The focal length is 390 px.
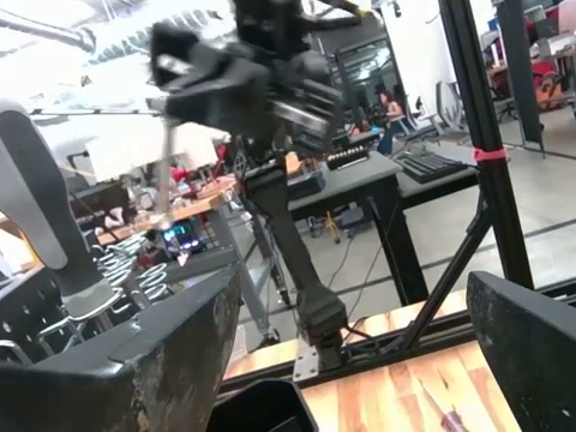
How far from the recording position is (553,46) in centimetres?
402.2

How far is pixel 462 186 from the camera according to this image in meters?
1.179

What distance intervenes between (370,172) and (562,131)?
4.339 meters

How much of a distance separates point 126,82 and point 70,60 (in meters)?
0.614

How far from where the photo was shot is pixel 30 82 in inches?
186.90

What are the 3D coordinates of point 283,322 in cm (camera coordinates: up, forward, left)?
(-69.8, 256.4, 2.1)

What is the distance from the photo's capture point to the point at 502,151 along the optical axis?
0.572 meters

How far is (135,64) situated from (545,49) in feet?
15.710

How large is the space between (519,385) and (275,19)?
0.312 meters

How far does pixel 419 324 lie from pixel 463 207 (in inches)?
115.14

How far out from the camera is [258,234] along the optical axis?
104.31 inches

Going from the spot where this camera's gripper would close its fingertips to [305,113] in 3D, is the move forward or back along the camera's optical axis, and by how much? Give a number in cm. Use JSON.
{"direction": "forward", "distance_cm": 20.6}

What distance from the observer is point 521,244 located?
0.599m

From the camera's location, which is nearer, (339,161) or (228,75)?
(228,75)

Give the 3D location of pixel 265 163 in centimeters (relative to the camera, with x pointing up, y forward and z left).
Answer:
(8.9, 67.2, 3.6)

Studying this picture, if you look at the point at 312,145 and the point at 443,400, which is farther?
the point at 443,400

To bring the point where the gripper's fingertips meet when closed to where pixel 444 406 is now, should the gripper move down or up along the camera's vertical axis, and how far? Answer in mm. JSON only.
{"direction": "down", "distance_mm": 264}

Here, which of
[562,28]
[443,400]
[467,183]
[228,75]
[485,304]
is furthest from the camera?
[562,28]

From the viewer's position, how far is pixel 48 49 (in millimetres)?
4672

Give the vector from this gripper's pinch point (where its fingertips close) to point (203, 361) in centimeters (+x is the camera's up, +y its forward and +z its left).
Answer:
(-1.0, -2.6, 3.8)

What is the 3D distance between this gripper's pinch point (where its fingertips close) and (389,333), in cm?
70.3

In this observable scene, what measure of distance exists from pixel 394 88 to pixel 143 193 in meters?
3.833

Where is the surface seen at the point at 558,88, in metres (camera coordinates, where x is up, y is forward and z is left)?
(1.634, 4.618, -3.448)

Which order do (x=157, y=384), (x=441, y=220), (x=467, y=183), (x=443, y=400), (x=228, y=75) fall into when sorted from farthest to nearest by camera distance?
(x=441, y=220) → (x=467, y=183) → (x=443, y=400) → (x=228, y=75) → (x=157, y=384)

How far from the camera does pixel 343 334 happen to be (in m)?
0.786

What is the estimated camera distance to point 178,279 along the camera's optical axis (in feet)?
7.193

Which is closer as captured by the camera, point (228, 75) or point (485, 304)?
point (485, 304)
